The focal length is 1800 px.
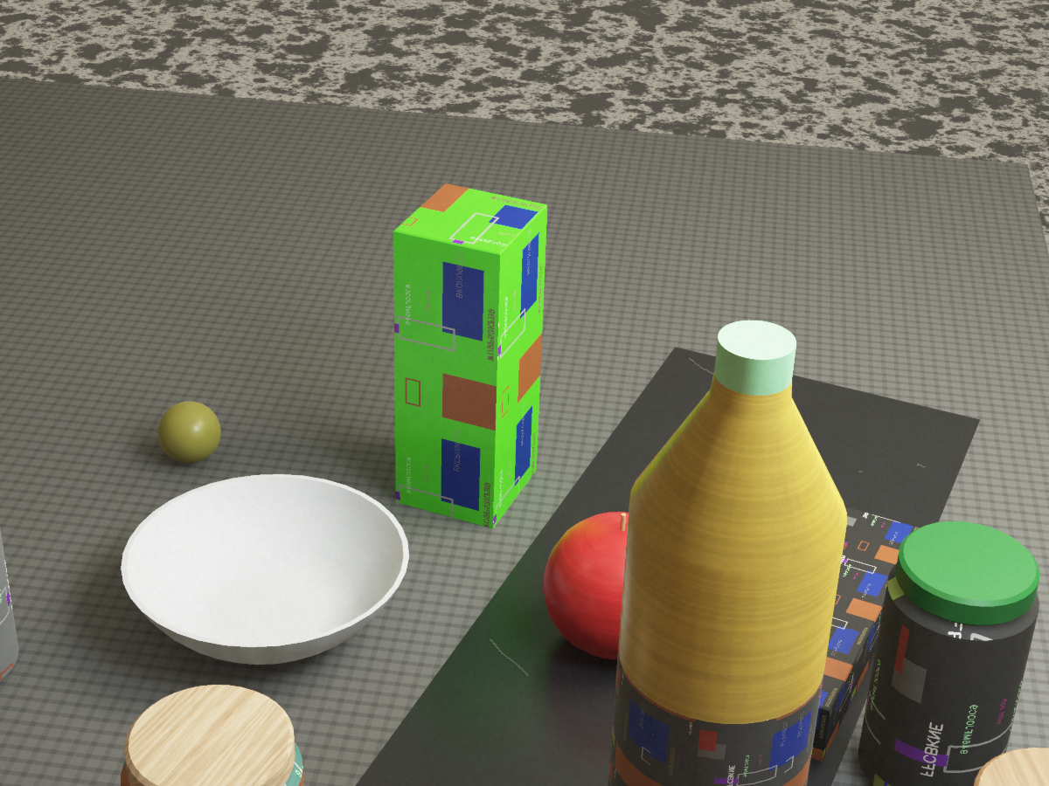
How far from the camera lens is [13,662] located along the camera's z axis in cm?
97.6

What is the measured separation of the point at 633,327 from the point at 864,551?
341 mm

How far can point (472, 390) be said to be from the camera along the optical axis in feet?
3.48

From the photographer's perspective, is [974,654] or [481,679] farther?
[481,679]

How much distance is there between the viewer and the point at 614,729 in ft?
2.58

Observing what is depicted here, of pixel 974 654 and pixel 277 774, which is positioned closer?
pixel 277 774

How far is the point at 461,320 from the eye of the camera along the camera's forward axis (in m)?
1.04

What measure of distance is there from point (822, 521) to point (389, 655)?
1.204ft

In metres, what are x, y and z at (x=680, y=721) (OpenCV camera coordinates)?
(0.064, 0.135, 0.740)

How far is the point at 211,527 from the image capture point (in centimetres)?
105.9

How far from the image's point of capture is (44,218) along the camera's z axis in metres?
1.45

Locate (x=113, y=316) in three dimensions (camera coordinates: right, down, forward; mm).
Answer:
(-300, -56, 1315)

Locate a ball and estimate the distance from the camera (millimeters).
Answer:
(189, 431), 1132 millimeters

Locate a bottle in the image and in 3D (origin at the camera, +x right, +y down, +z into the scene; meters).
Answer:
(728, 584), at (0.079, 0.074, 0.697)

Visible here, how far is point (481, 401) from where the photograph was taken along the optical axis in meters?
1.06

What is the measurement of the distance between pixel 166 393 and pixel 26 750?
350 millimetres

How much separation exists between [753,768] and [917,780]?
0.18 m

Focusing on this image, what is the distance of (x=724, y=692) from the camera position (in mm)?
726

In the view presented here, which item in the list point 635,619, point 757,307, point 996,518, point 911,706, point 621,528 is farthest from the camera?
point 757,307
